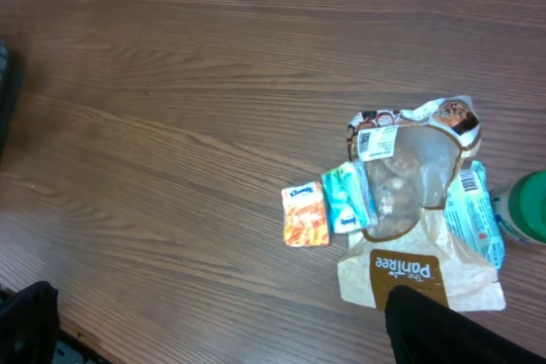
If the end effector travels 100 millimeters straight along where it's pointed, does it stop short of the white barcode label seen at (377,138)?
Yes

Do we move right or left to line up with the white barcode label seen at (377,138)?
Right

